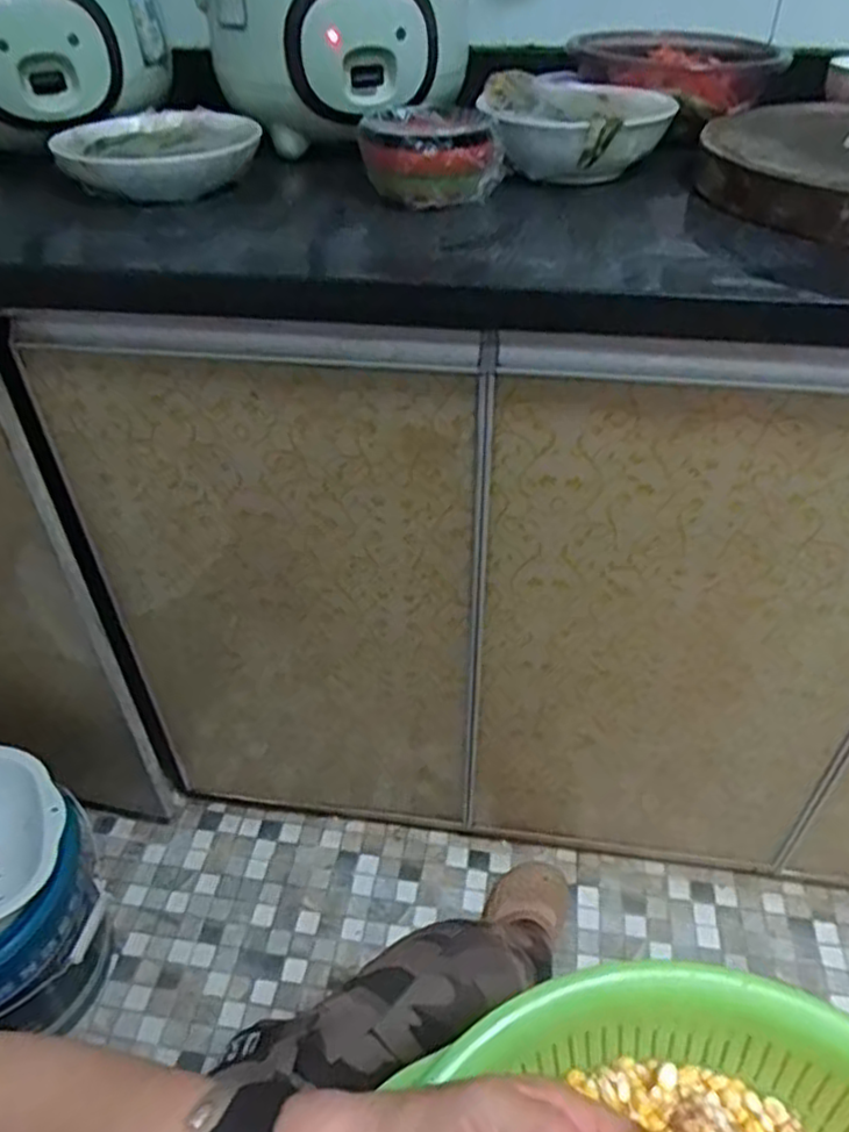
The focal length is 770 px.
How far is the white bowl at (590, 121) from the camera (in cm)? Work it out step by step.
Edge pixels: (476, 107), (669, 128)
True span ≈ 17.7 cm
Apparent span = √((669 − 476)² + (128 − 107)²) = 194 px
Depth = focal length × true span / apparent span = 770 × 17.7 / 194 = 70.3 cm
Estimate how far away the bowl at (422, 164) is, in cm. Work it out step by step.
Edge pixels: (361, 158), (503, 158)
True span ≈ 12.3 cm
Apparent span = 503 − 361 = 142 px
Depth = focal length × true span / apparent span = 770 × 12.3 / 142 = 66.7 cm
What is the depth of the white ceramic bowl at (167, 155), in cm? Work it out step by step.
Edge pixels: (47, 147), (261, 138)
True span ≈ 20.4 cm
Apparent span = √((261 − 47)² + (147 − 138)²) = 214 px
Depth = focal length × true span / apparent span = 770 × 20.4 / 214 = 73.4 cm
